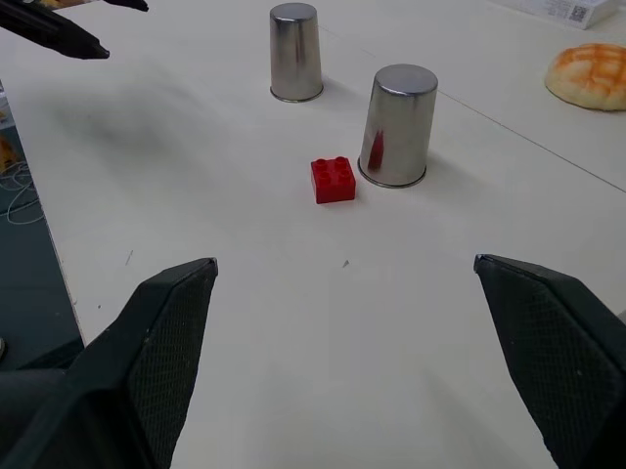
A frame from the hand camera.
The estimated width of the block seen at (334, 180) is three centimetres.
From the lens, the block seen at (334, 180) is about twenty-nine centimetres away.
